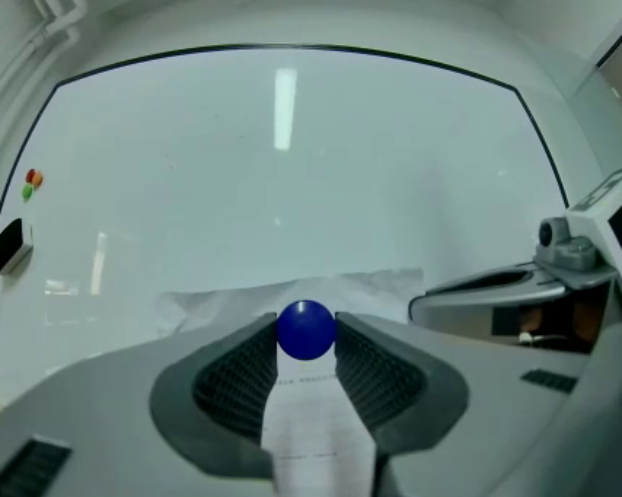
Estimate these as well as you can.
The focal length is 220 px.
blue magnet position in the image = (305, 330)
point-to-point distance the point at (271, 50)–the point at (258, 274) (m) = 0.37
